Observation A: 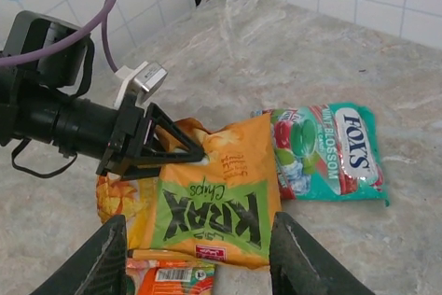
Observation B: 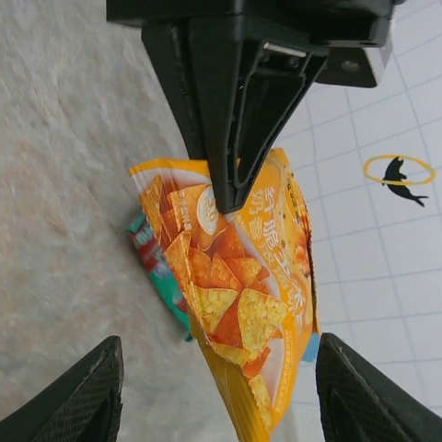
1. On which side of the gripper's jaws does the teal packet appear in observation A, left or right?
right
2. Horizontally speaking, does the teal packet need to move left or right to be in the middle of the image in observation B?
right
